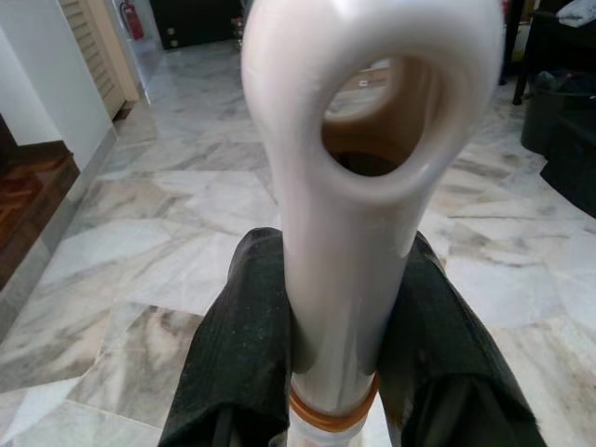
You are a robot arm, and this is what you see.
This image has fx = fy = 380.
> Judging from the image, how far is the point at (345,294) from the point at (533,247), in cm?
Best guess: 127.8 centimetres.
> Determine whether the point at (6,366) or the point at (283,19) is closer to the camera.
The point at (283,19) is closest.
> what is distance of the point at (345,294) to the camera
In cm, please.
About 6.3 centimetres.
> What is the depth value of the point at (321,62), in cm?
Maybe 7.1 centimetres.
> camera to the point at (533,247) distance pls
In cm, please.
Approximately 113.5 centimetres.
